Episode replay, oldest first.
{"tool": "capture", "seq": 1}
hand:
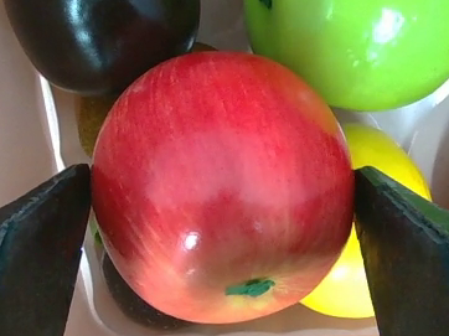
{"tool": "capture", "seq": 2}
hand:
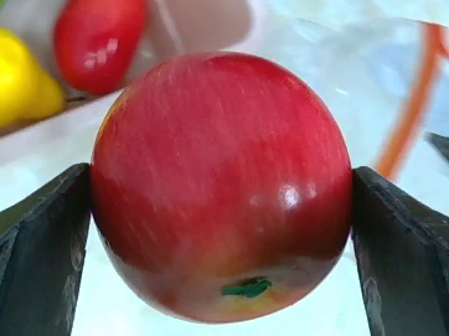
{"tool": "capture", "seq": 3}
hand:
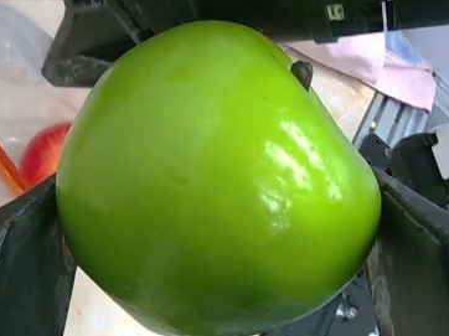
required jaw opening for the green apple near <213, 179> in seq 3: 7 centimeters
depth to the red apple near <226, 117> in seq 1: 12 centimeters
